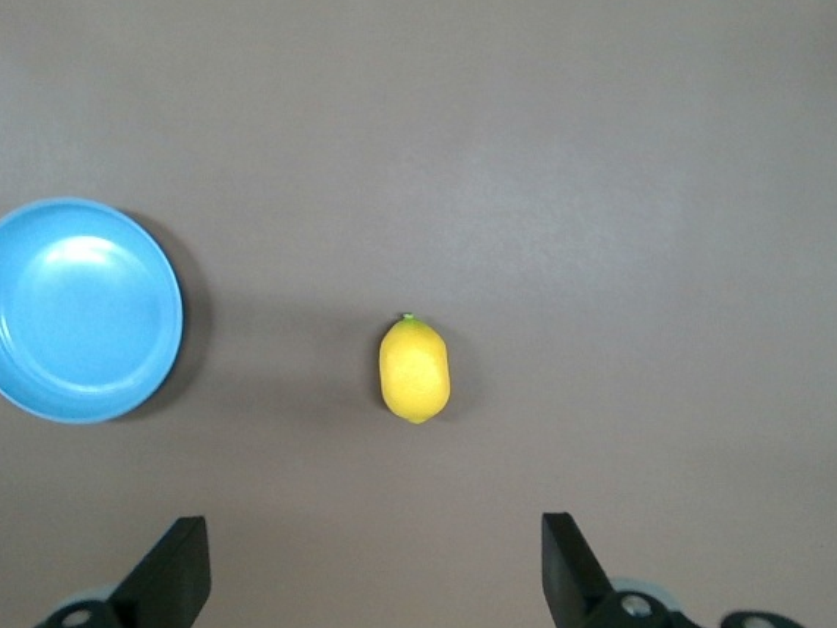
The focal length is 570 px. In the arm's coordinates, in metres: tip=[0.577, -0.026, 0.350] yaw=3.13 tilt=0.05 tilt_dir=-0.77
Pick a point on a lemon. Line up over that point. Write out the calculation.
Lemon: pixel (412, 360)
Where the gripper would land: (411, 360)
Gap right in the picture ≈ 0.001 m
Gap up in the picture ≈ 0.000 m
Picture right, in the arm's axes = (cos(yaw), sin(yaw)) = (cos(3.13), sin(3.13)) = (-1.000, 0.012)
Picture up, in the arm's axes = (-sin(yaw), cos(yaw)) = (-0.012, -1.000)
Move = gap right × picture right + gap up × picture up = 0.001 × (-1.000, 0.012) + 0.000 × (-0.012, -1.000) = (-0.001, 0.000) m
New position = tip + move = (0.577, -0.026) + (-0.001, 0.000) = (0.576, -0.026) m
Length of the move = √((-0.001)² + 0.000²) = 0.001 m
Lined up to begin with (within 0.02 m)? 0.001 < 0.02, so yes
